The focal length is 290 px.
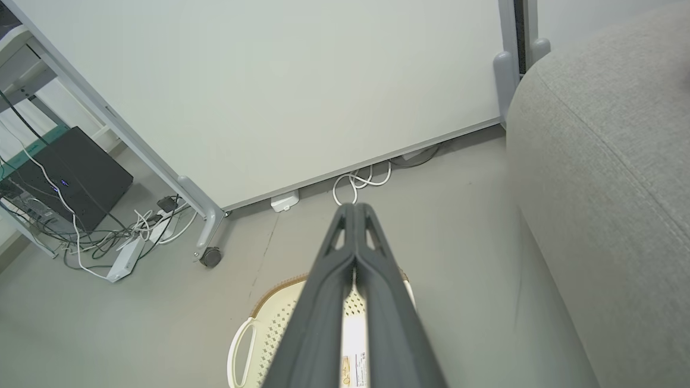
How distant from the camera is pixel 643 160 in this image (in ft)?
0.686

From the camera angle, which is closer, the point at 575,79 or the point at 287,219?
the point at 575,79

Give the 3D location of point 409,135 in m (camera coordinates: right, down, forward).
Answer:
(0.177, -0.160, 0.796)

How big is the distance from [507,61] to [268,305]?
28.70 inches

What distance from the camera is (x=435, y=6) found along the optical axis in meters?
0.589

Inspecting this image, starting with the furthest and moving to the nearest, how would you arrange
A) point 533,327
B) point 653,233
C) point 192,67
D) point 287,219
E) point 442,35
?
point 287,219
point 192,67
point 442,35
point 533,327
point 653,233

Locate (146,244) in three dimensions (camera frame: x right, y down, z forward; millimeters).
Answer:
(-862, 221, 1279)

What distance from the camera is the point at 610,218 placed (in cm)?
22.2

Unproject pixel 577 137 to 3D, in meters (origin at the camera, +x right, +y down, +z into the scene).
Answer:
(0.230, -0.056, 0.273)

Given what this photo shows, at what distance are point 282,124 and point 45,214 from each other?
5.240 feet

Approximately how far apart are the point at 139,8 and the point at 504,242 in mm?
921

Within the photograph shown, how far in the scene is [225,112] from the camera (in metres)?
0.781

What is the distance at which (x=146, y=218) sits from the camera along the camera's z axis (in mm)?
1482

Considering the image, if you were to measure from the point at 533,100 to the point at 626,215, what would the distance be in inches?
8.03

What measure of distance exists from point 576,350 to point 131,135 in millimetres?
1135

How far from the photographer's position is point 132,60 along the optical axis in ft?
2.306

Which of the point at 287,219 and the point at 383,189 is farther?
the point at 287,219

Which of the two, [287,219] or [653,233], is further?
[287,219]

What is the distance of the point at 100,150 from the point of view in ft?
6.174

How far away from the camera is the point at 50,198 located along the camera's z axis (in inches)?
57.57

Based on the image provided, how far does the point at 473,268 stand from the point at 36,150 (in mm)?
2024

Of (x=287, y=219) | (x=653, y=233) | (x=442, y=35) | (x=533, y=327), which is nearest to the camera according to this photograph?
(x=653, y=233)

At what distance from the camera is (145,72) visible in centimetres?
72.1
